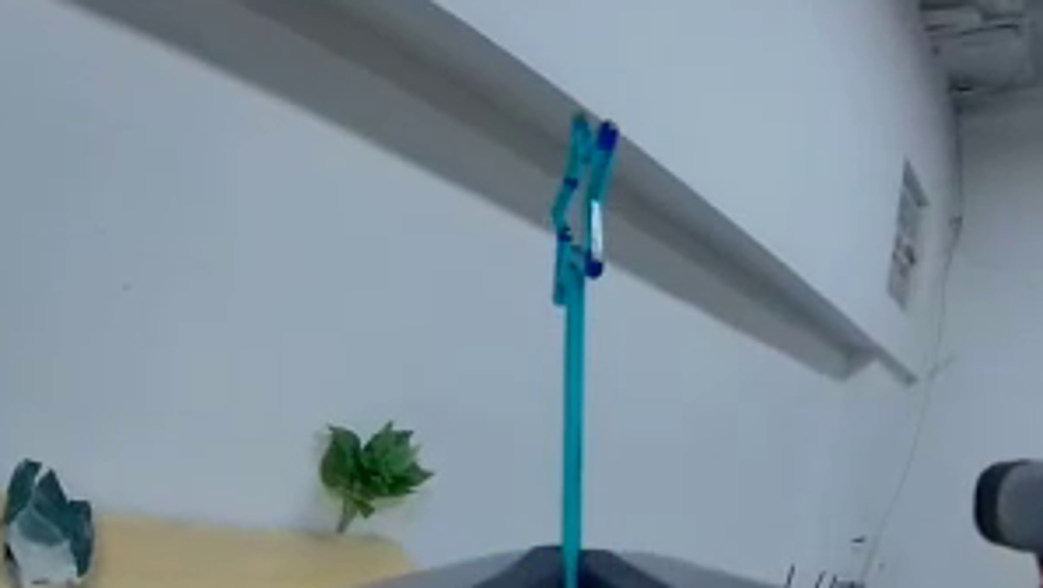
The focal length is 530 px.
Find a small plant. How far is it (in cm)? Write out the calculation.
Location: (379, 467)
Edge pixels: (325, 486), (411, 439)
Size in pixels = √((411 − 325)² + (486 − 439)²) = 98 px
Real size ≈ 15.2 cm
Distance from the camera = focal length × real size / size in pixels = 530 × 15.2 / 98 = 82.2 cm
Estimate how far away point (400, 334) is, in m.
0.822
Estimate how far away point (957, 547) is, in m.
2.072
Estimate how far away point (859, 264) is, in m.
1.650
